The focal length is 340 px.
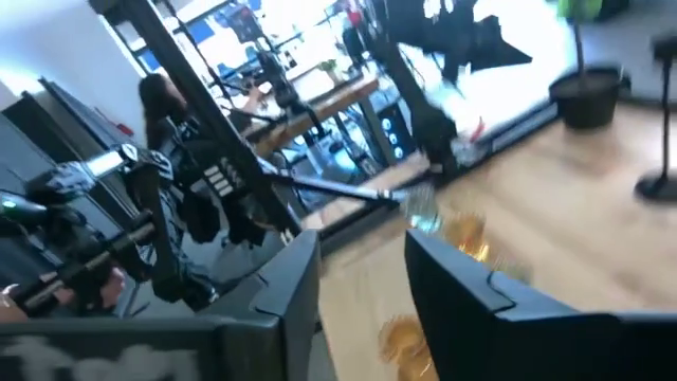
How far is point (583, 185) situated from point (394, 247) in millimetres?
378

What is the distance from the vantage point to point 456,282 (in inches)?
2.88

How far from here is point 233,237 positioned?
7.116 feet

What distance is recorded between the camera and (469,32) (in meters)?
0.482

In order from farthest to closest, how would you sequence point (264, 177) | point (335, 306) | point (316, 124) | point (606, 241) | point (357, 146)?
point (357, 146) > point (316, 124) > point (264, 177) > point (606, 241) > point (335, 306)

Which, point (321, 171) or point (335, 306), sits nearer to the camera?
point (335, 306)

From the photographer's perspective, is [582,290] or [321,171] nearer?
[582,290]

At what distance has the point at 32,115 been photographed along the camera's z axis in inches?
121.79

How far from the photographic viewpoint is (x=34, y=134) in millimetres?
3081

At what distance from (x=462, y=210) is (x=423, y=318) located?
0.621 m

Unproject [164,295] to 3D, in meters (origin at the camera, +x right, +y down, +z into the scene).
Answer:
(-0.339, 0.211, 0.676)

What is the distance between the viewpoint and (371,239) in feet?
2.381

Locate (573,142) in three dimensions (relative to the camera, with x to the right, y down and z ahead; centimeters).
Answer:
(47.4, -9.3, 68.2)

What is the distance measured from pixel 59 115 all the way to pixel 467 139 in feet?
12.749

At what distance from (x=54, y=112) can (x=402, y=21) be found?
12.878ft

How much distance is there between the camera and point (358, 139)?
97.76 inches

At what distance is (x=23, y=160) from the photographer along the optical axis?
2812 mm
